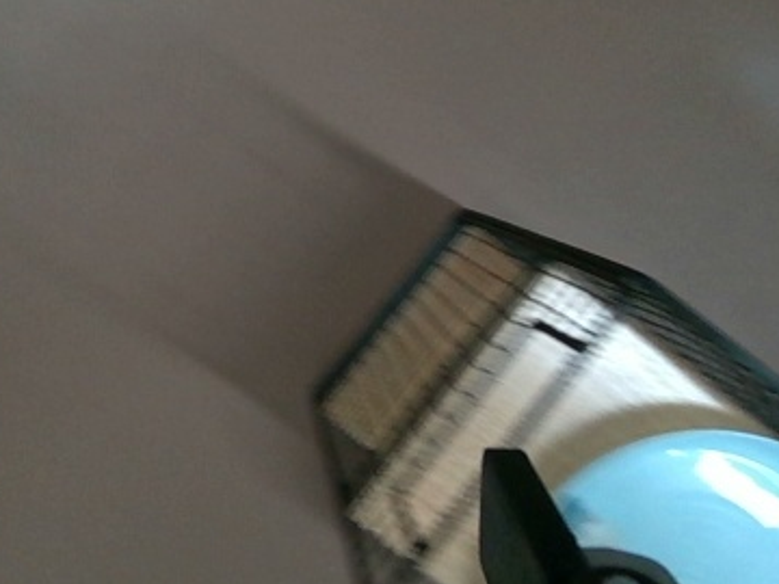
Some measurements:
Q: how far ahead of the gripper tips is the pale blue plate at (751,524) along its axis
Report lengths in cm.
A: Around 21 centimeters to go.
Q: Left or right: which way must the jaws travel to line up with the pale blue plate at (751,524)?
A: It's right for the pale blue plate at (751,524).
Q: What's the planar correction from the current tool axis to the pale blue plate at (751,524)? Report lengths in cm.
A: Go 23 centimeters to the right and 12 centimeters down.
